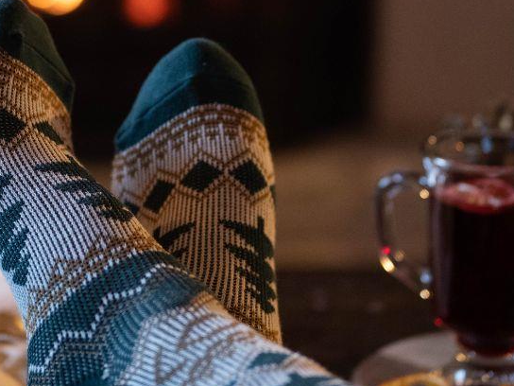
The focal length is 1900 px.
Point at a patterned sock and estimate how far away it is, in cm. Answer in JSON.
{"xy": [206, 177], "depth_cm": 113.0}
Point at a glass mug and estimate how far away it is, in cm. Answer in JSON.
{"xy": [483, 244], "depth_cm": 102.4}
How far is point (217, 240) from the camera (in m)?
1.070
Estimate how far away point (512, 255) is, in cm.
102.1
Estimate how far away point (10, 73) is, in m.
1.100
